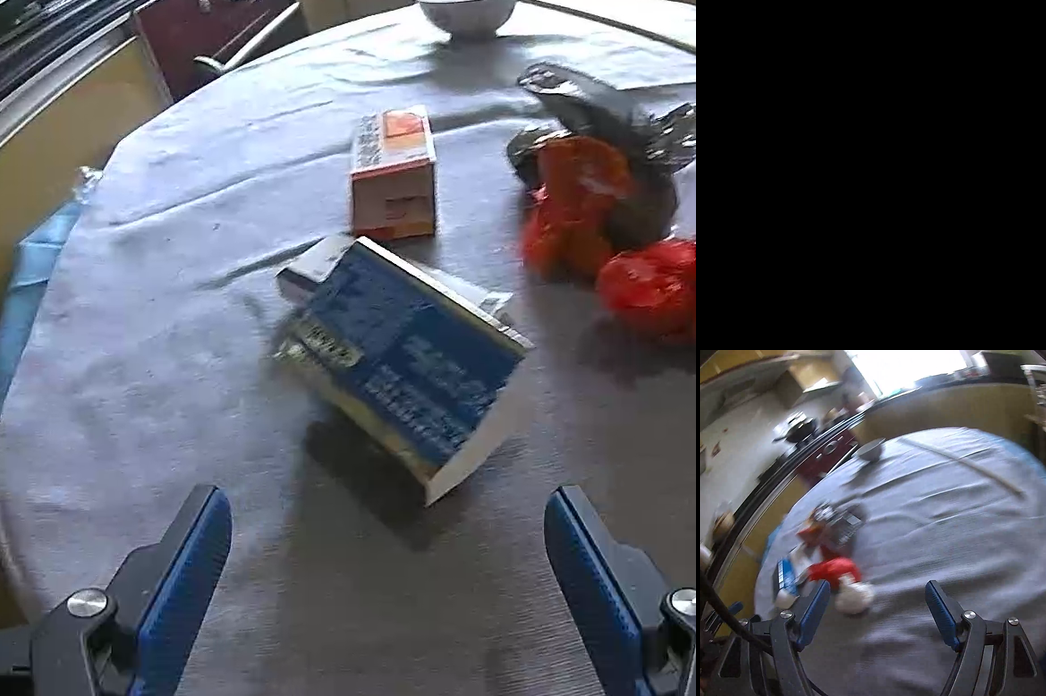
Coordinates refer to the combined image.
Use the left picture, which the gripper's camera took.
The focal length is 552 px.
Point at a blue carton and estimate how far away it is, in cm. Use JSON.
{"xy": [408, 369], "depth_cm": 19.0}
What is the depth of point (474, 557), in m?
0.19
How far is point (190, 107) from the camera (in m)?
0.56
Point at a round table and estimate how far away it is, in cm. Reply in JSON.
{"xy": [565, 677], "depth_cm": 15.4}
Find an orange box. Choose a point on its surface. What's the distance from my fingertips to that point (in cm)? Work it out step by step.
Where the fingertips would meet: at (382, 494), depth ≈ 13.1 cm
Orange box: at (392, 172), depth ≈ 28.6 cm
Ahead = object depth − fingertip depth = 28.6 − 13.1 = 15.5 cm
Right of the fingertips ≈ 0.5 cm
Down from the fingertips ≈ -13.1 cm
Straight-line distance = √(ahead² + right² + down²) = √(15.5² + 0.5² + (-13.1)²) = 20.3 cm
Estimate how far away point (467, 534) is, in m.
0.20
